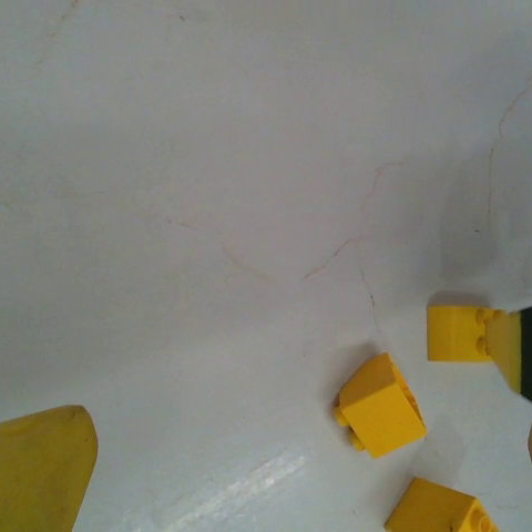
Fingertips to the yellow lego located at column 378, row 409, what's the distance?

Close to 112 mm.

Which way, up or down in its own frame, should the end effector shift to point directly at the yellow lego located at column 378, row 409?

The gripper should go down.

